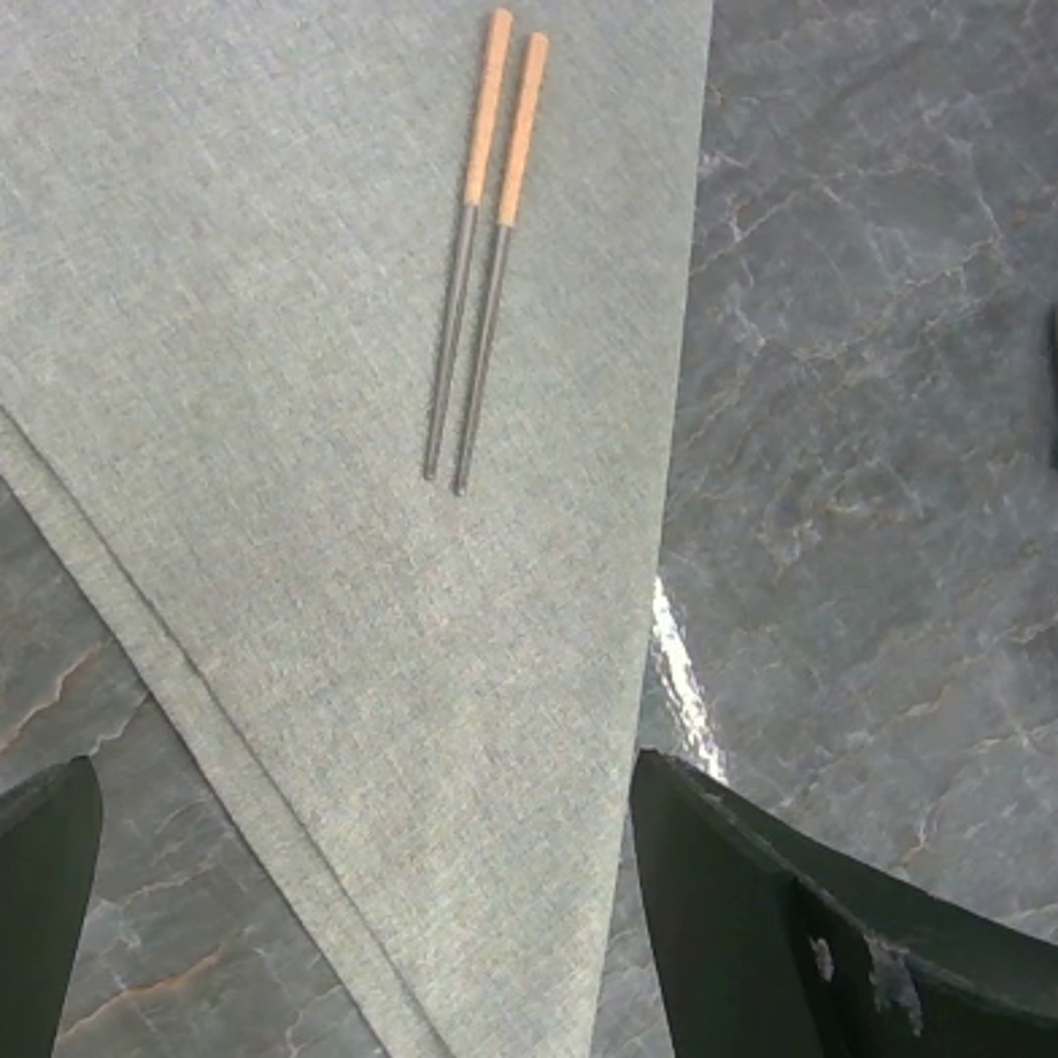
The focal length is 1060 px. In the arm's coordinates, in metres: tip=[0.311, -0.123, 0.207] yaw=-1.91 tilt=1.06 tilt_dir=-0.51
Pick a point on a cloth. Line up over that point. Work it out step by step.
Cloth: at (152, 230)
Spot straight below the gripper: (199, 800)
Offset right in the picture: about -0.019 m
Offset up in the picture: about 0.187 m
Picture right, in the arm's axes = (cos(yaw), sin(yaw)) = (cos(-1.91), sin(-1.91)) = (-0.333, -0.943)
Picture up, in the arm's axes = (-sin(yaw), cos(yaw)) = (0.943, -0.333)
Move = offset right * picture right + offset up * picture up = -0.019 * (-0.333, -0.943) + 0.187 * (0.943, -0.333) = (0.183, -0.044) m
New position = tip + move = (0.311, -0.123) + (0.183, -0.044) = (0.494, -0.167) m
Length of the move = sqrt(0.183^2 + (-0.044)^2) = 0.188 m
Lined up already (within 0.02 m)? 0.188 >= 0.02, so no
